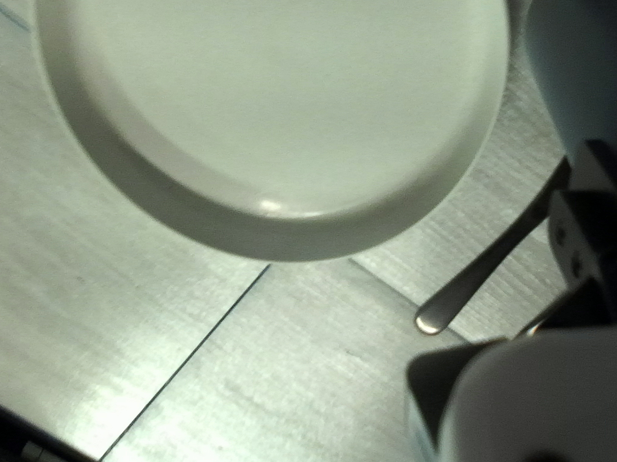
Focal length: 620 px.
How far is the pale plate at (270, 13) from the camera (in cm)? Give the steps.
Real span ≈ 24.8 cm
Opposite edges: (44, 69), (506, 69)
Span in the image = 506 - 44 = 462 px
Depth = focal length × real span / span in the image = 620 × 24.8 / 462 = 33.3 cm
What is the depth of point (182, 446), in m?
0.51
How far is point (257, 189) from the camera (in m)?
0.38
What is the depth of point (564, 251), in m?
0.12
